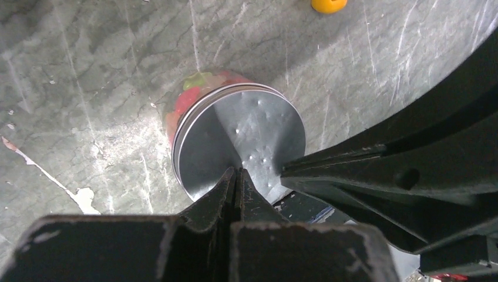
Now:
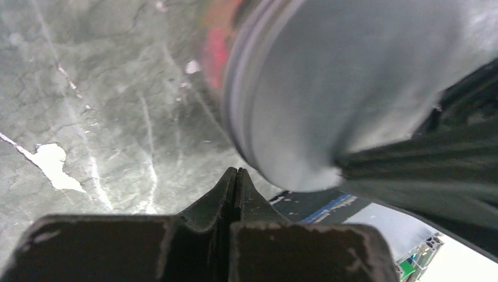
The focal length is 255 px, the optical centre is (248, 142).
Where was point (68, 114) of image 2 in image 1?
[97, 169]
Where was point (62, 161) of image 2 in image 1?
[91, 199]
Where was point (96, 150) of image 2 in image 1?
[113, 191]
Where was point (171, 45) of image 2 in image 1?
[159, 124]
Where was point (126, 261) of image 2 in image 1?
on the gripper
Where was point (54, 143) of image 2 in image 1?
[88, 187]
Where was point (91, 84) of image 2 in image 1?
[112, 150]
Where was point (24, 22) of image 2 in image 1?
[80, 122]
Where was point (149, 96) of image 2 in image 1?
[147, 155]
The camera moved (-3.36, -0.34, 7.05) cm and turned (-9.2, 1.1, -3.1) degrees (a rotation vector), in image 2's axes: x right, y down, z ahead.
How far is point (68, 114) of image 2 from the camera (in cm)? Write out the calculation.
Same point in image 1: (97, 169)
Lens distortion: small
Corrected for the turn = (97, 169) rotated by (9.2, -1.1, 3.1) degrees = (90, 120)
Parallax in x = 90 − 68 = 22 px
Pixels from centre = 90 − 248 = -158 px
Depth = (focal length × move right − pixels from centre × move ahead) ÷ parallax = (255 × (-3.36) − (-158) × 7.05) ÷ 22 = (-856.8 − (-1113.9)) ÷ 22 = 257.1 ÷ 22 = 11.7 cm
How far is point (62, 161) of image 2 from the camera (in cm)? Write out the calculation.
Same point in image 1: (91, 199)
Lens distortion: small
Corrected for the turn = (91, 199) rotated by (9.2, -1.1, 3.1) degrees = (86, 149)
Parallax in x = 86 − 62 = 24 px
Pixels from centre = 86 − 248 = -162 px
Depth = (focal length × move right − pixels from centre × move ahead) ÷ parallax = (255 × (-3.36) − (-162) × 7.05) ÷ 24 = (-856.8 − (-1142.1)) ÷ 24 = 285.3 ÷ 24 = 11.9 cm
